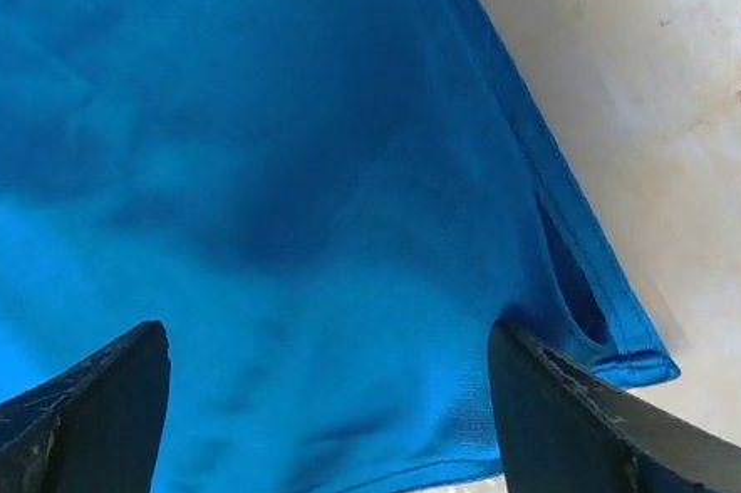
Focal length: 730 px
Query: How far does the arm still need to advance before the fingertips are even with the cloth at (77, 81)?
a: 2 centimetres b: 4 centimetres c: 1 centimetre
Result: b: 4 centimetres
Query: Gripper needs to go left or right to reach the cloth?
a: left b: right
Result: a: left
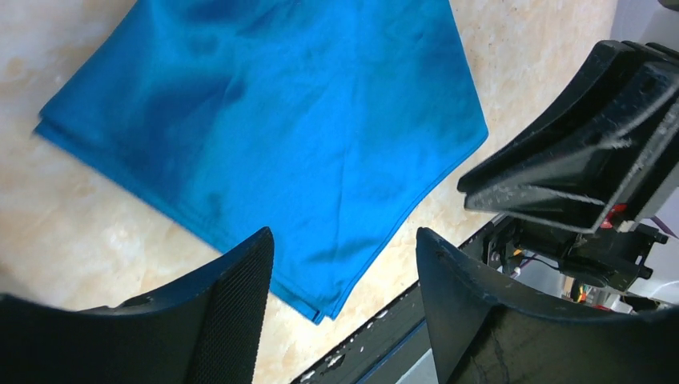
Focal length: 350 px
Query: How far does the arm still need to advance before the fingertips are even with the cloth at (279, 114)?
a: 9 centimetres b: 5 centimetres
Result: a: 9 centimetres
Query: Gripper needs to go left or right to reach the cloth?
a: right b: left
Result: b: left
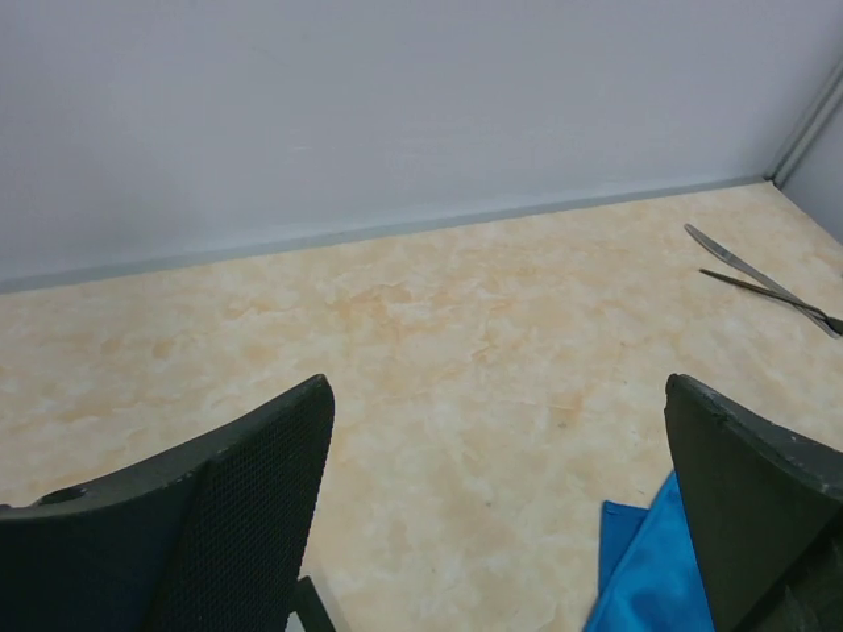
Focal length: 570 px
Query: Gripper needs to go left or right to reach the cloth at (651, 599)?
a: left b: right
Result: b: right
